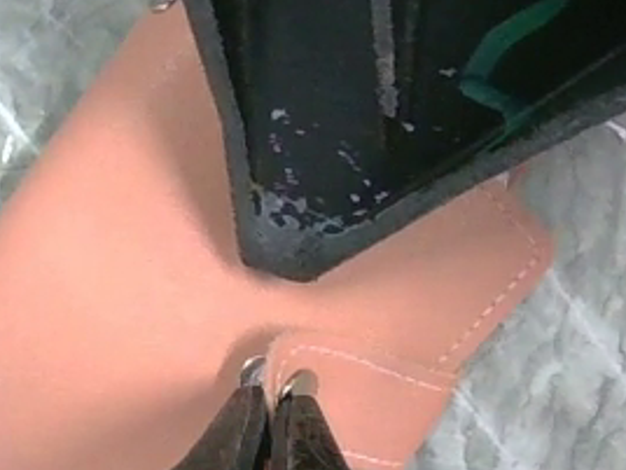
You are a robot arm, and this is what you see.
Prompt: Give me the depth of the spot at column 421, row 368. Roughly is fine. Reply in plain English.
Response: The z-distance from the camera to the spot at column 421, row 368 is 16cm.

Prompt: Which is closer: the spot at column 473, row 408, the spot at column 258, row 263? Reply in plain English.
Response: Comparing the spot at column 473, row 408 with the spot at column 258, row 263, the nearer to the camera is the spot at column 258, row 263.

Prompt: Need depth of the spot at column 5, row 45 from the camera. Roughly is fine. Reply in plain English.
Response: The spot at column 5, row 45 has a depth from the camera of 16cm.

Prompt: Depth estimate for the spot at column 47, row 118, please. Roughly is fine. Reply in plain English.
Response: The spot at column 47, row 118 sits 16cm from the camera.

